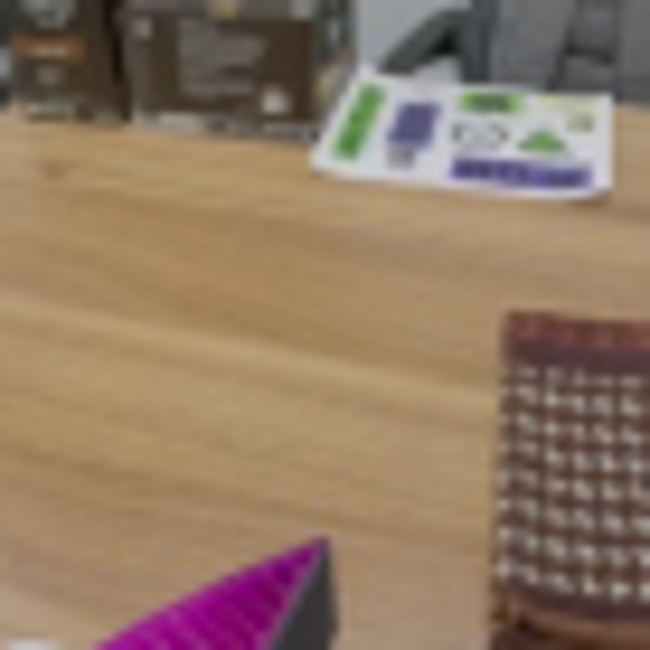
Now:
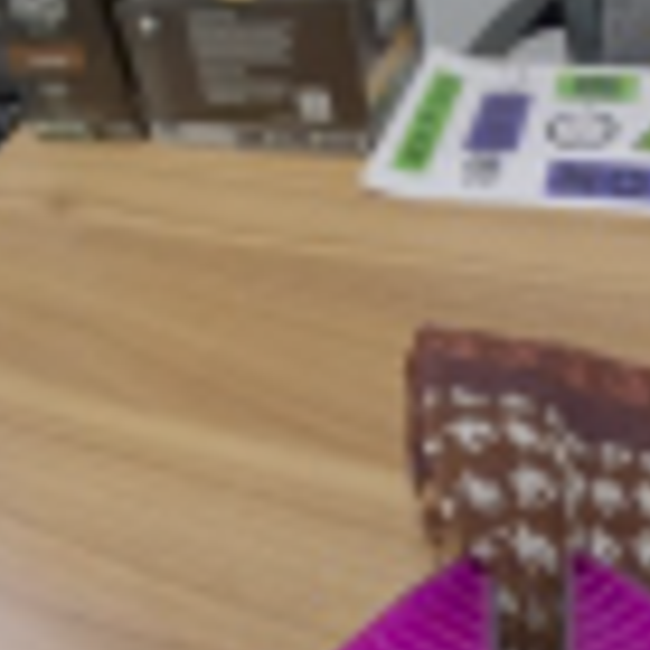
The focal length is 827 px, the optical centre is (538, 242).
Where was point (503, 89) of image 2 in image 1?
[418, 100]
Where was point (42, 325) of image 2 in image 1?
[51, 261]
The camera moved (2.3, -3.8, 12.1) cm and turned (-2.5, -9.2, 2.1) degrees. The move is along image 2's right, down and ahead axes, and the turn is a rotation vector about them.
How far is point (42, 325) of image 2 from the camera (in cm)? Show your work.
Match in image 1: (51, 261)
Lens distortion: too large to triangulate
Estimated depth ≈ 33.9 cm
